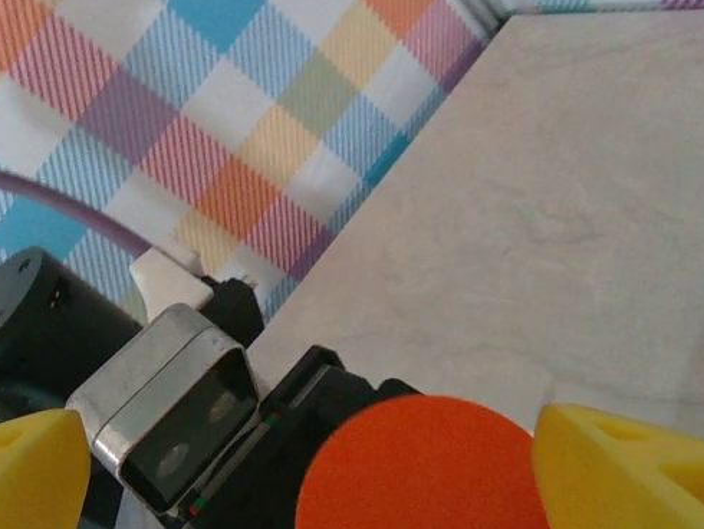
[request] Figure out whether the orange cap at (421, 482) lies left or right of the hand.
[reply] Right
